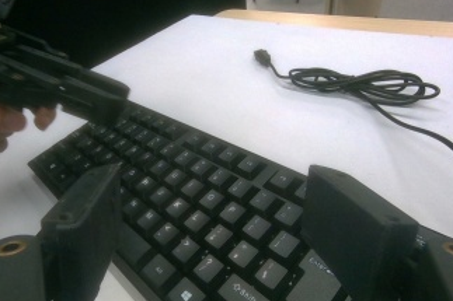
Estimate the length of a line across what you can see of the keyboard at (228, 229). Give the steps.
Actual span ≈ 12.5 cm
Endpoints: (148, 300), (295, 171)
Span in pixels = √((295 − 148)² + (300 − 171)²) = 196 px
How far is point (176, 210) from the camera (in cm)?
20.8
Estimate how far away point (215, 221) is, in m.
0.198
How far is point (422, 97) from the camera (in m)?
0.250
